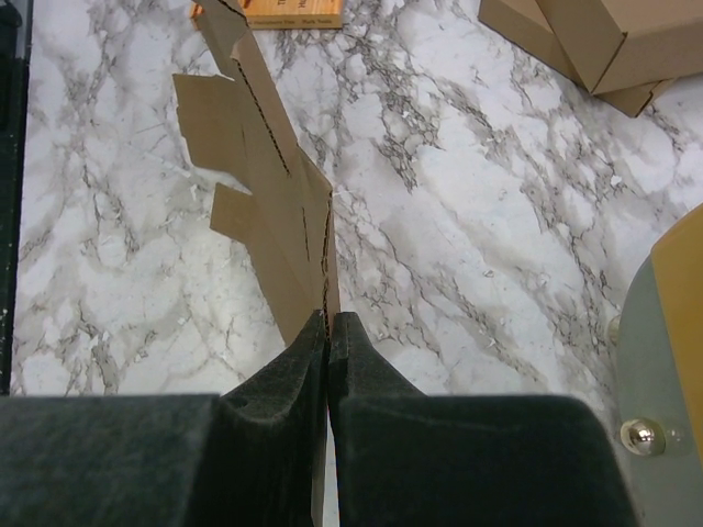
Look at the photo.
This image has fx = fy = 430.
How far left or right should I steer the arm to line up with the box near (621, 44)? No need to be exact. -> right: 221 mm
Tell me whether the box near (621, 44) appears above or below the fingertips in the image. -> above
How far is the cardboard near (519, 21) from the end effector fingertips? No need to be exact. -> 431 mm
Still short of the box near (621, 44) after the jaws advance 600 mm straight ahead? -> no
